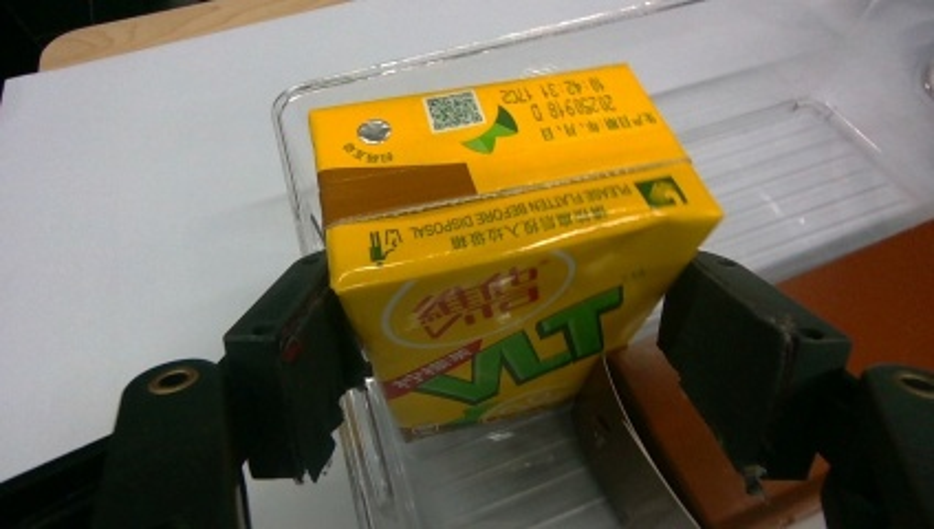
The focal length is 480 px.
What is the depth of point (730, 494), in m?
0.101
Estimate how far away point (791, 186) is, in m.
0.223
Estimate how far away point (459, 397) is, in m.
0.109
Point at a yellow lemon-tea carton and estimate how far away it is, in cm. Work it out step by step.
Pixel: (520, 208)
Edge pixels: (330, 278), (716, 221)
Apparent span = √((716 − 330)² + (278 − 221)²) = 390 px
True span ≈ 5.3 cm
Depth = focal length × true span / apparent span = 480 × 5.3 / 390 = 6.5 cm
